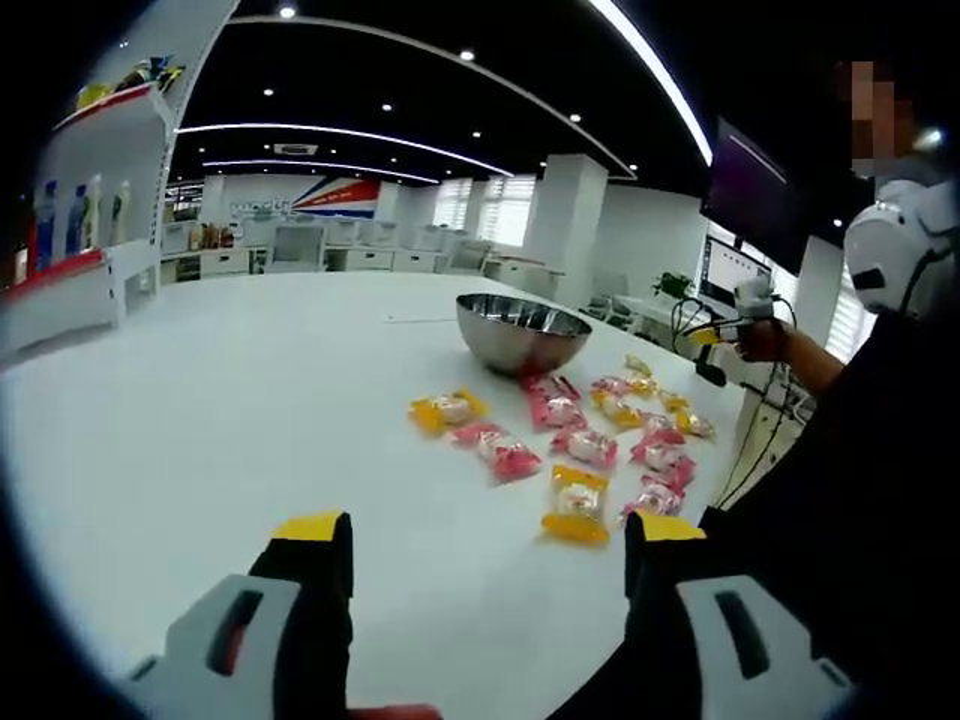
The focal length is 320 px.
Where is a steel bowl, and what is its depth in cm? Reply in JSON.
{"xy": [521, 338], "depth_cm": 36.8}
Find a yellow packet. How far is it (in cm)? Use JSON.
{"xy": [575, 518], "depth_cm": 20.2}
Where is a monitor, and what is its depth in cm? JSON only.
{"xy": [728, 266], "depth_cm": 83.9}
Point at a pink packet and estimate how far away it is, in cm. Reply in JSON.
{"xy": [512, 461], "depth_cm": 25.5}
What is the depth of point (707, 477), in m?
0.286
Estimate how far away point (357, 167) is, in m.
5.489
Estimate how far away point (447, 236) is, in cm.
269.0
